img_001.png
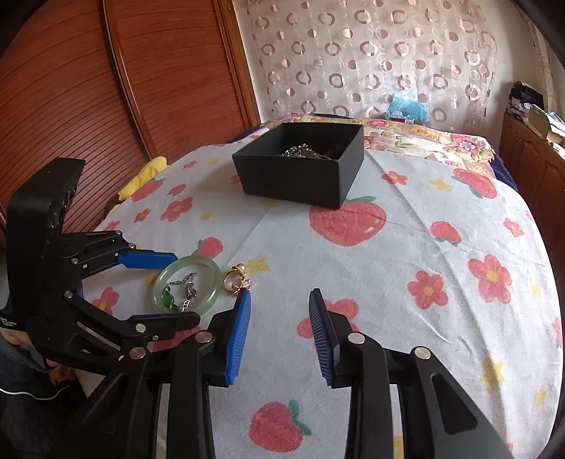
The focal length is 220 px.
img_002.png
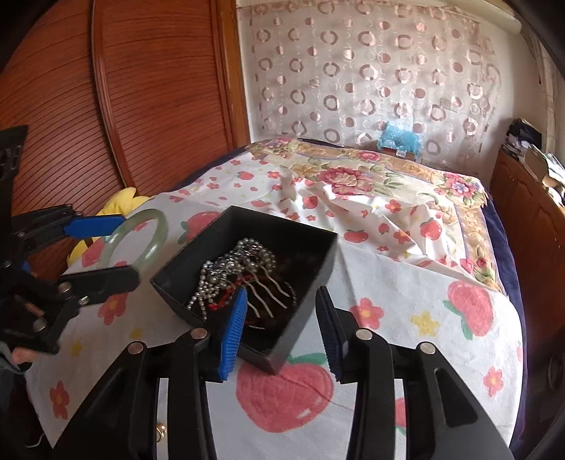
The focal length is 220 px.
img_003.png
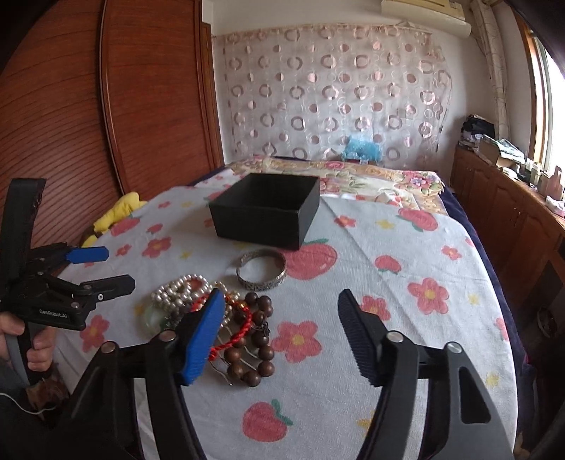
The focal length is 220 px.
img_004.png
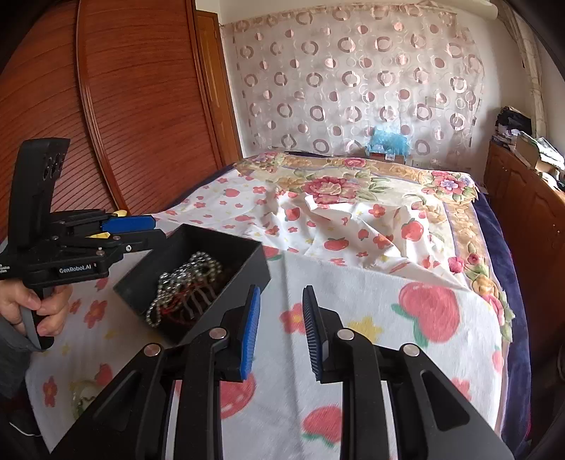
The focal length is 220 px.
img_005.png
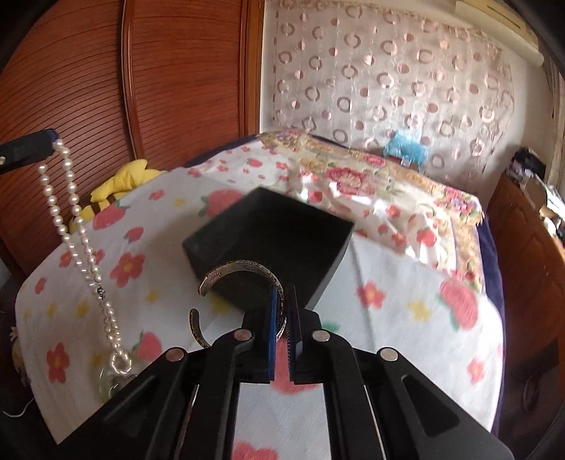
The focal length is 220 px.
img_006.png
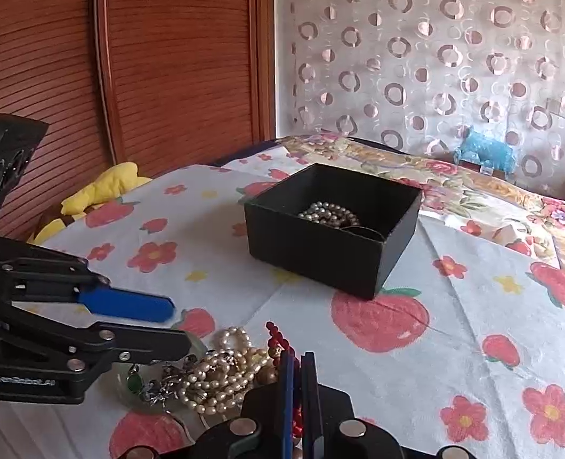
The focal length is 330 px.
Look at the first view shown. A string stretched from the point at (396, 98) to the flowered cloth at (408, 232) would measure 78.8 in.
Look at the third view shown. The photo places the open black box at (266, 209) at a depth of 10.0 in.
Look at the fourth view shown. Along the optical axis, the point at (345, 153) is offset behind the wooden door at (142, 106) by 44.2 in.
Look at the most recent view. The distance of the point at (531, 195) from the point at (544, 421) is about 50.9 in.
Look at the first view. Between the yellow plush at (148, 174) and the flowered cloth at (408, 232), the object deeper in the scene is the yellow plush.
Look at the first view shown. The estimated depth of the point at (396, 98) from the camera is 60.5 in.
